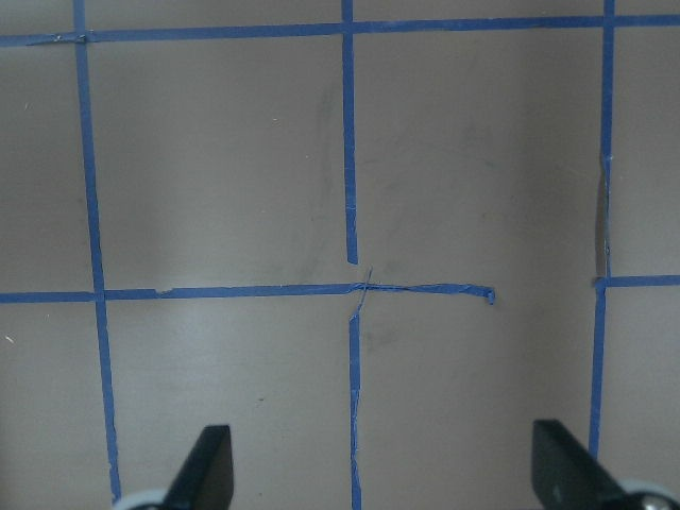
What is the depth value of pixel (55, 238)? [cm] No need to be exact. Reply in plain English. -> 47 cm.
How far from the camera would you say pixel (367, 309) is? [cm] No need to be exact. Reply in plain English. -> 48 cm from the camera.
Give me the range from the camera to pixel (606, 273). [cm] No need to be exact. Reply in plain English. -> I'd estimate 47 cm.
What's the distance to pixel (193, 298) from the camera position? [cm] No need to be exact. Reply in plain English. -> The depth is 48 cm.
Tell me the distance from the camera to pixel (570, 350). [cm] No need to be exact. Reply in plain English. -> About 48 cm.
Is it more than 70 cm from the camera to pixel (568, 270)? (Y/N) -> N
How far from pixel (55, 238) is pixel (570, 350)? [cm] No need to be exact. Reply in plain English. -> Close to 51 cm.
I want to know how far pixel (83, 92) is from the camera. [cm] No need to be exact. Reply in plain English. -> Roughly 45 cm.
